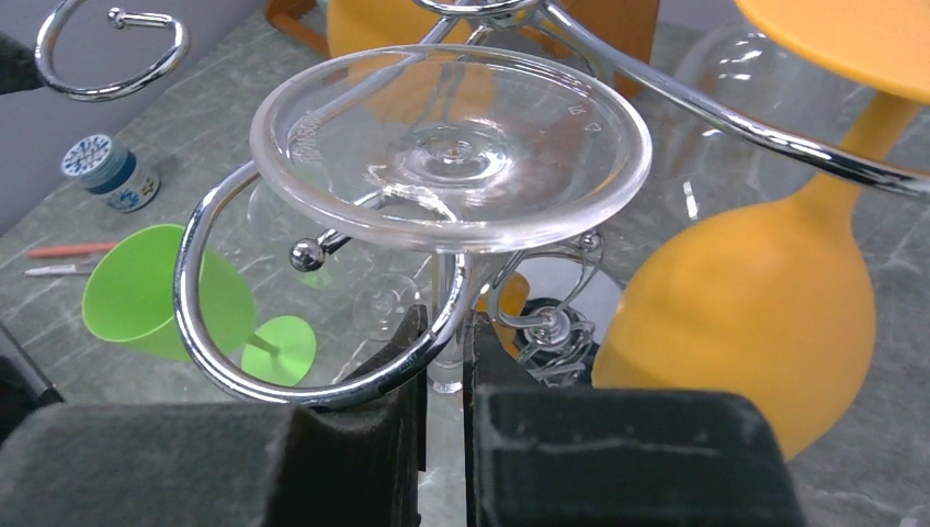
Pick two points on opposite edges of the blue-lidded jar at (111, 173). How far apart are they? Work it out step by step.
Physical size ≈ 6.2 cm
Edges: (97, 195), (128, 148)
Size in pixels = √((128 − 97)² + (195 − 148)²) = 56 px
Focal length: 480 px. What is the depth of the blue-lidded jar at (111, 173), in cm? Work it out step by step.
Distance from the camera = focal length × physical size ÷ size in pixels = 480 × 6.2 ÷ 56 = 53.1 cm
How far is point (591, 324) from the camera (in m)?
0.385
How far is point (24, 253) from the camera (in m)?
0.567
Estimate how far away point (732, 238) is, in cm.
13.8
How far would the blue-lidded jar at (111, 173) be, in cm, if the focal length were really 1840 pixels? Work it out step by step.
Distance from the camera = focal length × physical size ÷ size in pixels = 1840 × 6.2 ÷ 56 = 203.7 cm
